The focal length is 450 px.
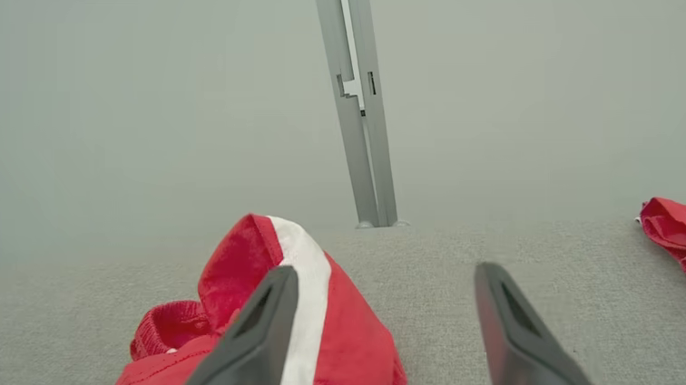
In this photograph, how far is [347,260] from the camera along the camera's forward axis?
431 millimetres

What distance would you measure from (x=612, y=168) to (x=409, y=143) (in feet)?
1.08

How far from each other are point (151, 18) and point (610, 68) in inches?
28.79

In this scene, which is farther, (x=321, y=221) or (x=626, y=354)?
(x=321, y=221)

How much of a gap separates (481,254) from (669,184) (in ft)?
1.63

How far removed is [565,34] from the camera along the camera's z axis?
648mm

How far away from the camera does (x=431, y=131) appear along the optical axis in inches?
29.31

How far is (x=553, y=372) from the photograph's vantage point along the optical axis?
0.232 ft

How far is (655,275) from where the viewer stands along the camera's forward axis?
321 mm

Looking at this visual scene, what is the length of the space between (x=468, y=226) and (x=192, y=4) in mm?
592

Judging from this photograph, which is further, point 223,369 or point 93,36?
point 93,36

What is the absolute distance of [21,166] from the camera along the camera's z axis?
0.98 metres

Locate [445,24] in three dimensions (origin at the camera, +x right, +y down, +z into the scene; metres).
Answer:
(0.152, -0.247, 0.682)

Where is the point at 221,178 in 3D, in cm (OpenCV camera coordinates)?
(-22.9, -2.6, 88.0)

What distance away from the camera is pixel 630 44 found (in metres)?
0.63

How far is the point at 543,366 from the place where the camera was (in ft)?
0.24

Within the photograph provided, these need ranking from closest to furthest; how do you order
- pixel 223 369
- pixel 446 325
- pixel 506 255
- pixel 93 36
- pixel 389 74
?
pixel 223 369, pixel 446 325, pixel 506 255, pixel 389 74, pixel 93 36
